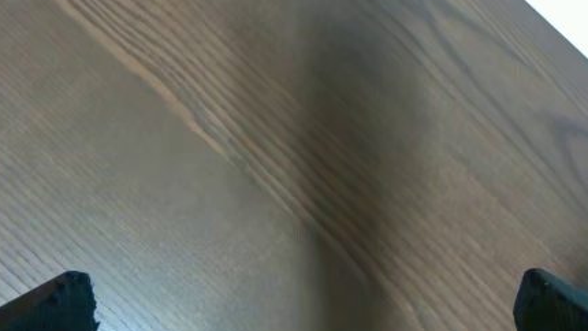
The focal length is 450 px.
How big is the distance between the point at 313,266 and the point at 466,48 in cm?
26.8

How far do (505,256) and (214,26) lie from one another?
1.099 feet

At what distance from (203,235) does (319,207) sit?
0.320 feet

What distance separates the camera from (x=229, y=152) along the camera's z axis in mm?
367

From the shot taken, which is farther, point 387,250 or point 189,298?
point 387,250

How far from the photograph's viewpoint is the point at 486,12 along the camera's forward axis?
458 mm

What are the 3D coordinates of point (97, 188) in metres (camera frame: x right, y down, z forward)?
(-0.149, 0.017, 0.339)

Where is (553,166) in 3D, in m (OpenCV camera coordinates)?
(0.259, 0.001, 0.440)

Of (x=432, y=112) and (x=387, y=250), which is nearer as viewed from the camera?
(x=387, y=250)

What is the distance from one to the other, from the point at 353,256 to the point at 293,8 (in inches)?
9.02

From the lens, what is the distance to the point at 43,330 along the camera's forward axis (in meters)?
0.080

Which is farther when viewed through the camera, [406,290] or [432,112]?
[432,112]

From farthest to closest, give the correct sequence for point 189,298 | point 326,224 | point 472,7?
1. point 472,7
2. point 326,224
3. point 189,298

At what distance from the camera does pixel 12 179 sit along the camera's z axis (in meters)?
0.326

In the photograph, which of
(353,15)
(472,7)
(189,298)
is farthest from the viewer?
(472,7)

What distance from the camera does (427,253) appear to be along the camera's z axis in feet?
1.284

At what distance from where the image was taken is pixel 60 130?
340 millimetres

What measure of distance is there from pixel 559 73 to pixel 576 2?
0.241 ft

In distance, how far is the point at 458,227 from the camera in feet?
1.324

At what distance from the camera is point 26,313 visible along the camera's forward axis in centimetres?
7.6

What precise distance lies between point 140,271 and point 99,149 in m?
0.098

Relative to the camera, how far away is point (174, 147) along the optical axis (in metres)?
0.358

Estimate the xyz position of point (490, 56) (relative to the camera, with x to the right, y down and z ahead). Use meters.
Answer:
(0.202, -0.112, 0.448)
